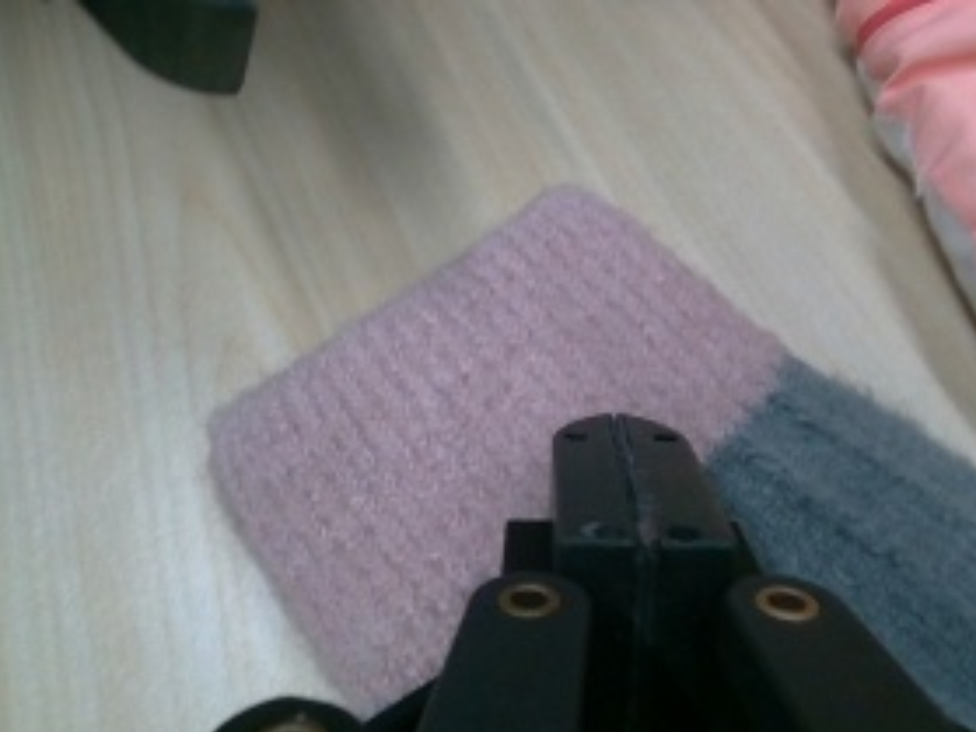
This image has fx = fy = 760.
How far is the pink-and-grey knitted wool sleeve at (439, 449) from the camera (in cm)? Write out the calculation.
True size ≈ 9.1 cm
Endpoints: (273, 584), (676, 259)
Size in the image = √((676 − 273)² + (584 − 259)²) = 518 px
Depth = focal length × true size / size in the image = 760 × 9.1 / 518 = 13.4 cm
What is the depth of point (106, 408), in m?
0.14
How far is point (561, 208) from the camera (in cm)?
15.0
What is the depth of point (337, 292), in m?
0.15
